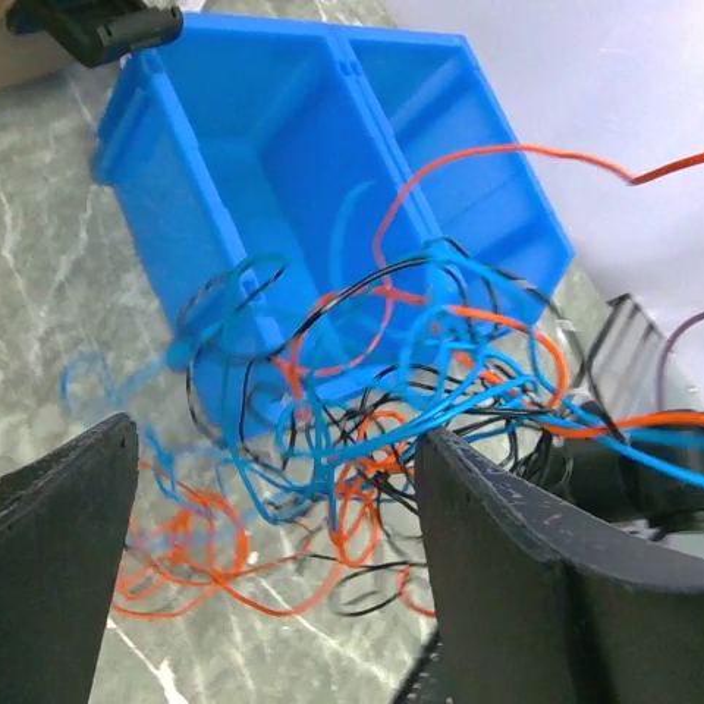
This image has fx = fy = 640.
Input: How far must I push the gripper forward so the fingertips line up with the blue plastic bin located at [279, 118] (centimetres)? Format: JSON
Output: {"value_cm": 35.5}
